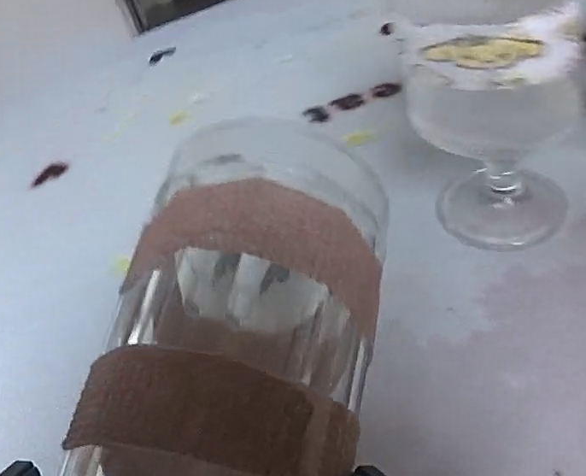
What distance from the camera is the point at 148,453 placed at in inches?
4.44

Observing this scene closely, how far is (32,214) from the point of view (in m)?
0.383

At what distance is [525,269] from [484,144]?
0.176ft

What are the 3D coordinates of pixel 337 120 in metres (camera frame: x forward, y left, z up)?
(0.367, -0.027, 0.068)

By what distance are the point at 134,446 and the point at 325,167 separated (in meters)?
0.084

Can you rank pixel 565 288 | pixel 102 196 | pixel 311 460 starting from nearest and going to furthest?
pixel 311 460, pixel 565 288, pixel 102 196

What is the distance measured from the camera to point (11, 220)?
38.5 cm

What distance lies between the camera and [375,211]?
16.8cm

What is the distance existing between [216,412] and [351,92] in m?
0.306

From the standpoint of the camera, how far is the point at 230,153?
160 mm

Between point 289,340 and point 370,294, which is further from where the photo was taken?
point 370,294

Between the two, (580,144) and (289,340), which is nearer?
(289,340)

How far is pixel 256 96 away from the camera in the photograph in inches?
16.70

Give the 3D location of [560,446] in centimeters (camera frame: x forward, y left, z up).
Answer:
(17.5, -8.3, -6.0)

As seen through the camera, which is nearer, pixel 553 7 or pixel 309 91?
pixel 553 7

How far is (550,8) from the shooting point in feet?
0.614

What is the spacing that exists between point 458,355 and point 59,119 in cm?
41.1

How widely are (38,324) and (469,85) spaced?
220 millimetres

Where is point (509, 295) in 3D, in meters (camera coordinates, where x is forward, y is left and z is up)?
(0.230, -0.082, -0.019)

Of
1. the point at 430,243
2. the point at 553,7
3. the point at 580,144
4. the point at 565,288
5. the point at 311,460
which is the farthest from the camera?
the point at 580,144

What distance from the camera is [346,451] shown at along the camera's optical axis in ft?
0.426

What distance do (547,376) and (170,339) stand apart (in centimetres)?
13.3

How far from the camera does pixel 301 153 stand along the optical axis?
162mm
